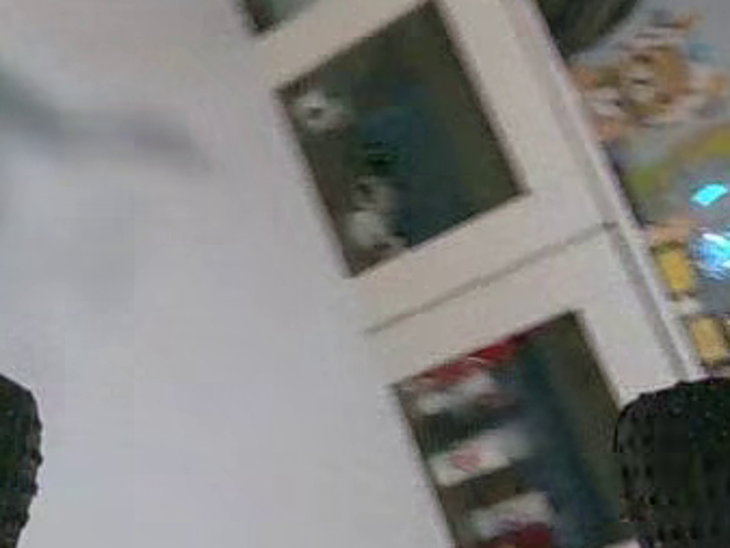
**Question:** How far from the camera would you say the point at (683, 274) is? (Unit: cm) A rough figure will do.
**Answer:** Approximately 110 cm.

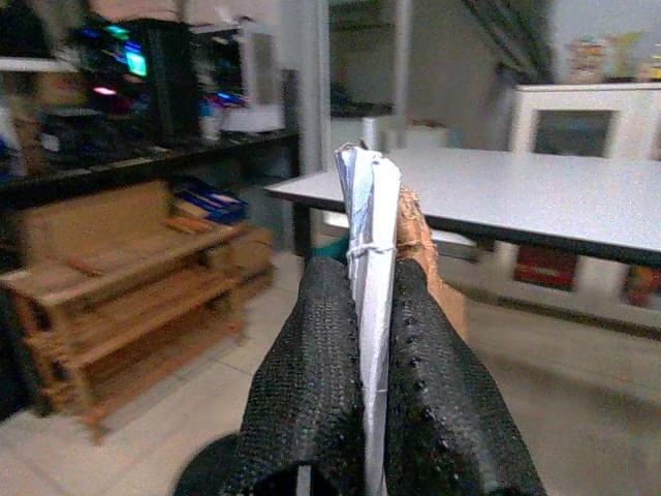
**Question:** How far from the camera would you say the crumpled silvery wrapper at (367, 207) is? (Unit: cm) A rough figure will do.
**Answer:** Approximately 9 cm.

